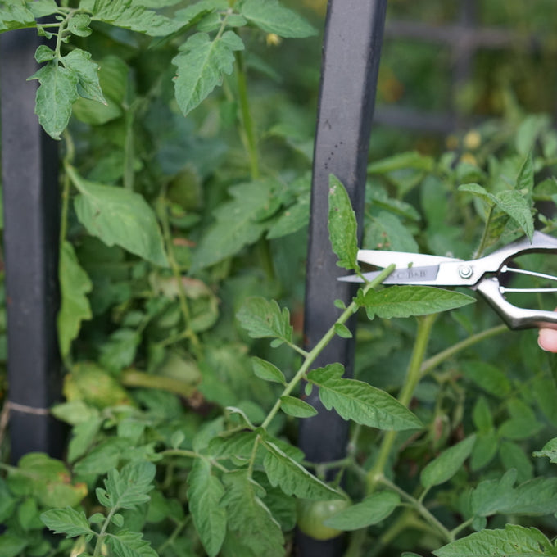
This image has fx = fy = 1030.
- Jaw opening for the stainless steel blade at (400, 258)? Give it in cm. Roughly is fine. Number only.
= 1
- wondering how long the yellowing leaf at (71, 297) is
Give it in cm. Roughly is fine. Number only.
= 7
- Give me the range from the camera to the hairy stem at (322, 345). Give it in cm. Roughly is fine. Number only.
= 54
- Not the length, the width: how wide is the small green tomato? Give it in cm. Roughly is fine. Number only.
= 3
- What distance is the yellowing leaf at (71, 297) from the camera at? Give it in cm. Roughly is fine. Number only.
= 63
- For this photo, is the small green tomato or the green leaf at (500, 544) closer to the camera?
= green leaf
